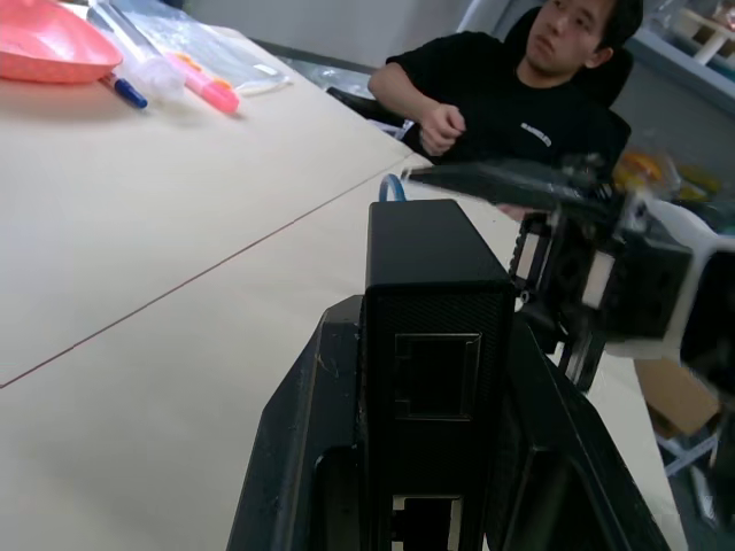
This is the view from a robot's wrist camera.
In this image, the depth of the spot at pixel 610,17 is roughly 88.4 centimetres.
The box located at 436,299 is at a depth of 6.2 centimetres.
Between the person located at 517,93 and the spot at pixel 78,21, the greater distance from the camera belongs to the person located at 517,93.
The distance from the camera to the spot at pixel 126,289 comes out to 25.1 centimetres.
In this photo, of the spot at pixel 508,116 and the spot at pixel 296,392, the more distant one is the spot at pixel 508,116.
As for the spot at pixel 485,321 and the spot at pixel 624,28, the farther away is the spot at pixel 624,28.
